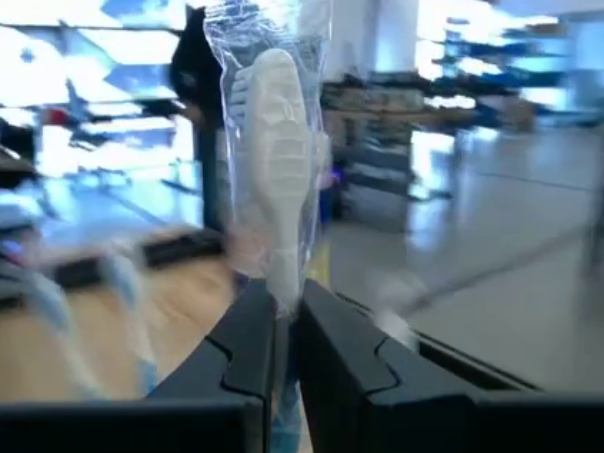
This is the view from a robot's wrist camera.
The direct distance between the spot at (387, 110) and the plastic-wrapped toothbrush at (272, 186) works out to 3.7 meters.
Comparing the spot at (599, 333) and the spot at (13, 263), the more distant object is the spot at (599, 333).
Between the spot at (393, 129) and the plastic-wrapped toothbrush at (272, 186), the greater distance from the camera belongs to the spot at (393, 129).
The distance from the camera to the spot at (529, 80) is 4.8 meters.
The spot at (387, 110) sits 3.6 meters from the camera.
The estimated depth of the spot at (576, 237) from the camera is 3.5 meters.
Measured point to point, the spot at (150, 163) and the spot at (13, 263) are 4.2 meters apart.
